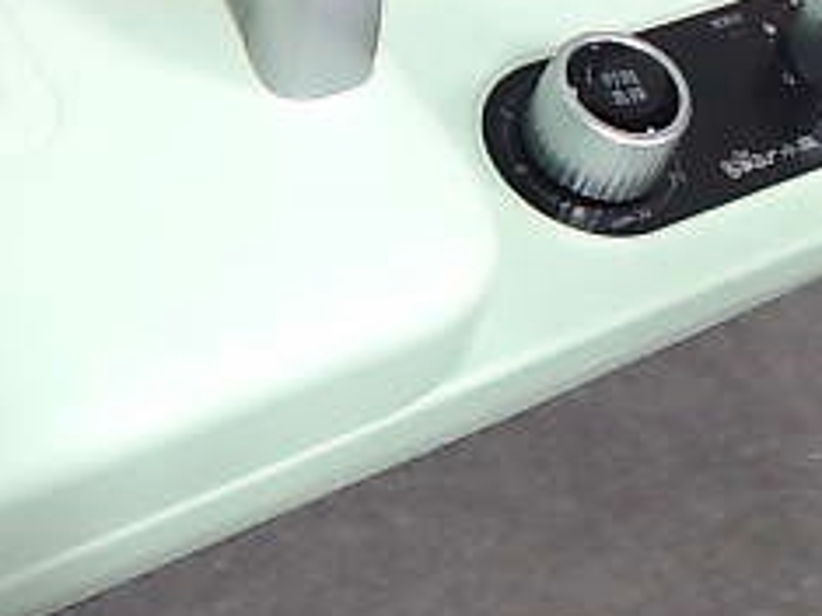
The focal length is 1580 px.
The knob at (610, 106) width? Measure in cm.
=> Approximately 3.3 centimeters
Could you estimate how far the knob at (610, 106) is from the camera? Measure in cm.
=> Approximately 34.6 centimeters
